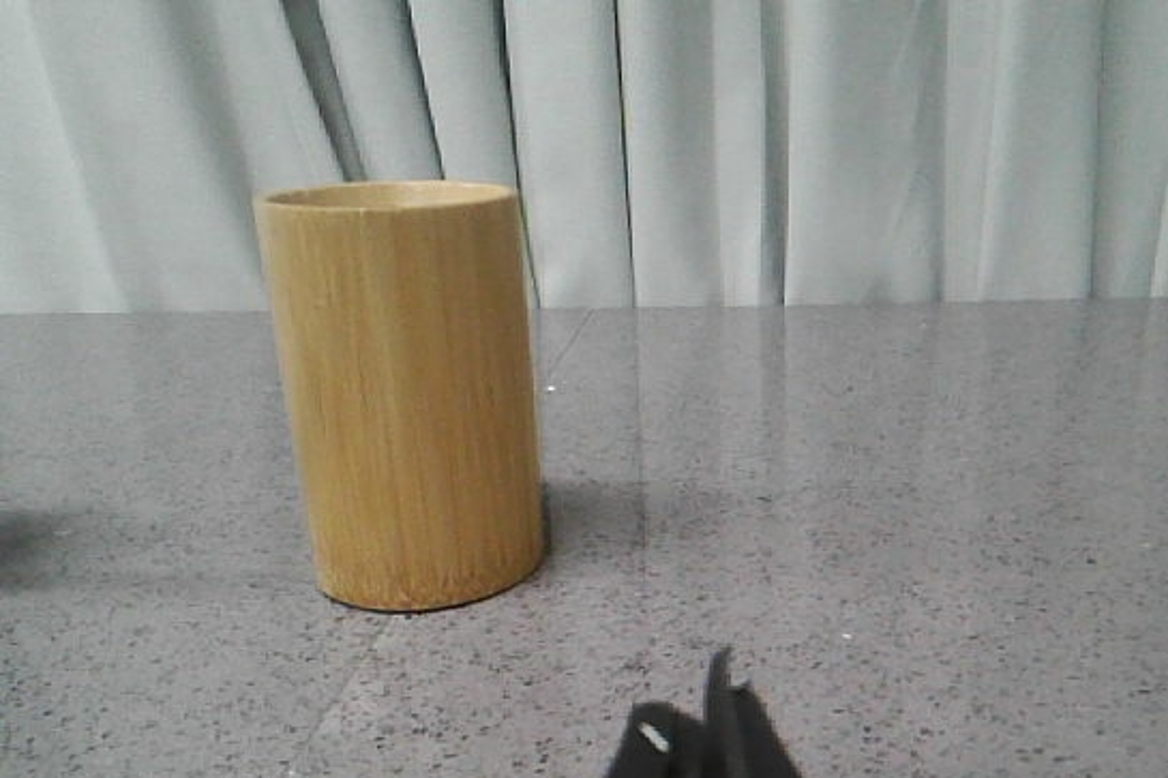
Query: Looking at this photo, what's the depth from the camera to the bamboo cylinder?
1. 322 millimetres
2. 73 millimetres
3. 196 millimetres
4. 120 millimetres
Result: 1
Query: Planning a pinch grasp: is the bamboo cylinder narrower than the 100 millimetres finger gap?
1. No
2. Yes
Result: 2
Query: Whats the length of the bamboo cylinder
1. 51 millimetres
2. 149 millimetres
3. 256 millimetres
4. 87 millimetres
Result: 2
